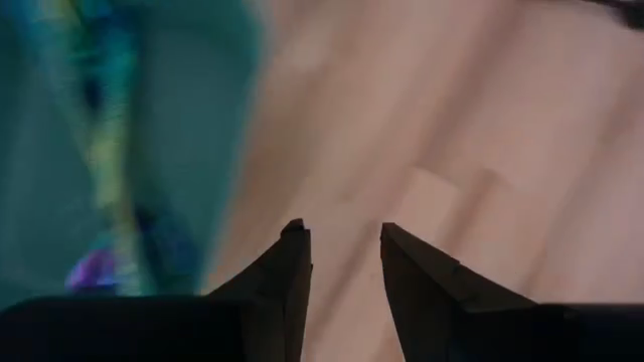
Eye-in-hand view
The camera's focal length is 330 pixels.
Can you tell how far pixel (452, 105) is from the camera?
23.5 centimeters
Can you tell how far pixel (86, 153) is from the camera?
18.2 centimeters
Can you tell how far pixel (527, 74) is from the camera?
24.4 centimeters
